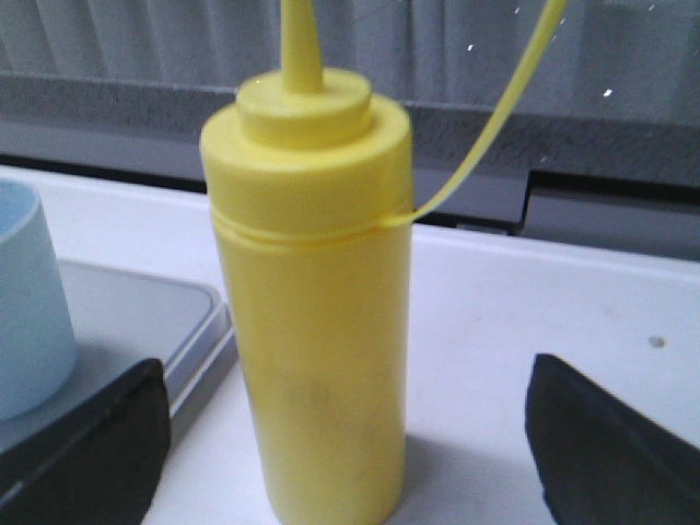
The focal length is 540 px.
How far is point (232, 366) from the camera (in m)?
0.30
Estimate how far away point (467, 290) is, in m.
0.36
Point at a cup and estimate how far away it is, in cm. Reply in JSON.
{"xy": [37, 339], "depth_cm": 22.6}
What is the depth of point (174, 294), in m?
0.30
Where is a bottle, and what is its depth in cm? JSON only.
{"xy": [307, 158], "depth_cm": 13.5}
